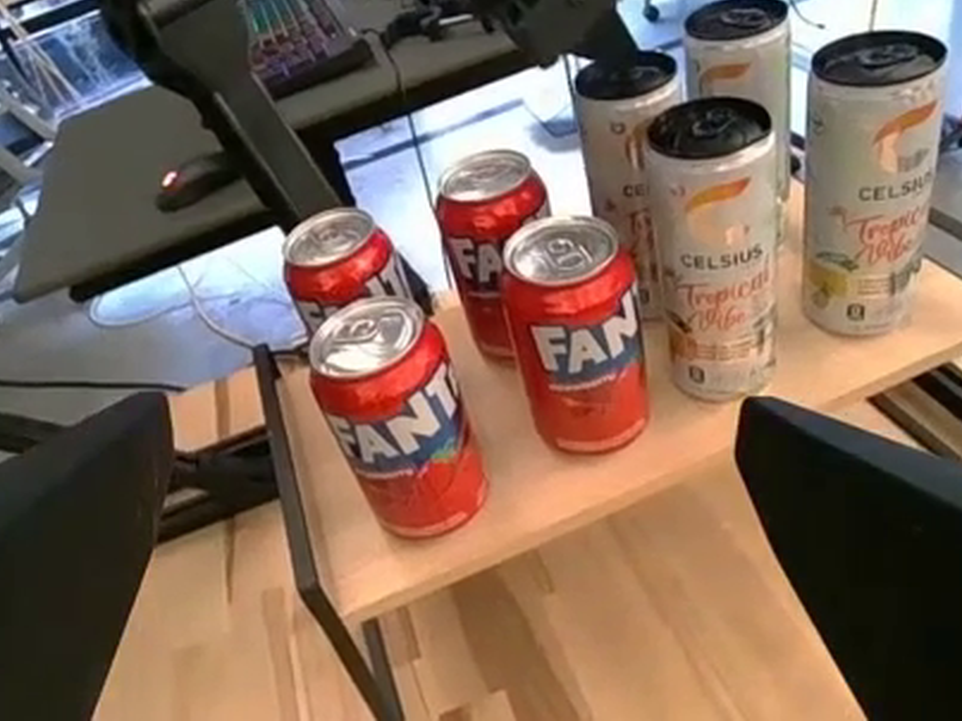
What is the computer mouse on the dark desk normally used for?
It is used to move a pointer and click on things on a computer screen.
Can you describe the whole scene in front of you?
A light wooden surface holds four red Fanta cans on the left and four taller, pale Celsius cans with black tops on the right. Behind it is a dark desk with a mouse and a lit keyboard. Two dark gripper fingers show at the left and right edges, and there is a wooden floor below.
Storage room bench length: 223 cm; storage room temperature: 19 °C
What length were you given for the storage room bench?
It is 223 cm.
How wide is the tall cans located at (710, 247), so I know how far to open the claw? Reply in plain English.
A grasp on the tall cans located at (710, 247) requires a jaw opening of about 5.6 centimetres.
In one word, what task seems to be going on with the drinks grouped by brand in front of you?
Organizing
